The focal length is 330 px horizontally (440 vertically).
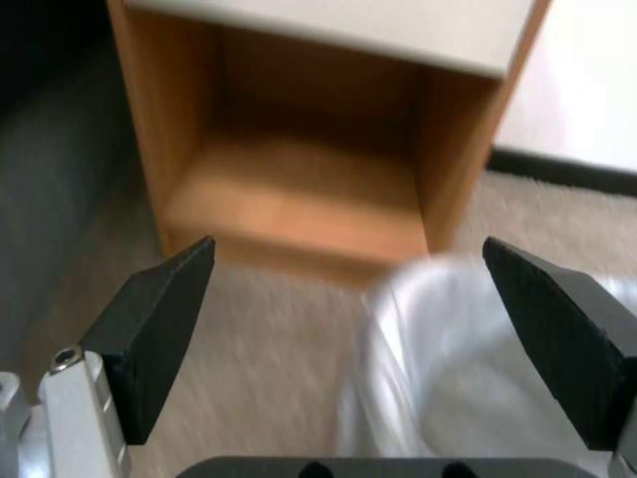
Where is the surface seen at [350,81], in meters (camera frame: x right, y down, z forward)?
(0.059, -0.222, 0.612)

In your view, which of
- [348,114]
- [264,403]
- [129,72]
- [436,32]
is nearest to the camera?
[436,32]

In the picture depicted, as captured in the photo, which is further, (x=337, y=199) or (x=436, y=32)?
(x=337, y=199)

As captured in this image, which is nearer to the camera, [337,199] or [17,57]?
[17,57]

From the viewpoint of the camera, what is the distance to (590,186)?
729 millimetres

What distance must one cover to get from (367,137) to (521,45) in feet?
1.108

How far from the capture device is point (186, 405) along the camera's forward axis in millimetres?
374

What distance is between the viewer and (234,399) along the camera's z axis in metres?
0.383

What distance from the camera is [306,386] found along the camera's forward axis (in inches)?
15.87

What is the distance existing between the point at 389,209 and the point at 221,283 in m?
0.267

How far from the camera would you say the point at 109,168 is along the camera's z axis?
52.3 centimetres

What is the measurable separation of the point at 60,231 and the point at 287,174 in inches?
12.64

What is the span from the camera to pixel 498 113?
327 mm

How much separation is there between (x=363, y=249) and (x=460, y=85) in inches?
7.96

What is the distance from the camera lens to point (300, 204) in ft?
1.625

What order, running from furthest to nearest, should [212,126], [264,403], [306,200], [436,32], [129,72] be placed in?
[212,126]
[306,200]
[264,403]
[129,72]
[436,32]

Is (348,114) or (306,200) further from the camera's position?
(348,114)

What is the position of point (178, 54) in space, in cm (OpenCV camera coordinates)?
(-18.3, -18.0, 42.1)

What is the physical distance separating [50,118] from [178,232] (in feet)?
0.595

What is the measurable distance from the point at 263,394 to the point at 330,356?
0.094 m

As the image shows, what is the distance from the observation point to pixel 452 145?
42.2cm

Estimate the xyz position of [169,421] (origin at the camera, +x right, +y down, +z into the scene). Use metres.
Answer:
(-0.168, 0.155, 0.363)

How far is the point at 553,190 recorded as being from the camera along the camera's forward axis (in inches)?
28.48
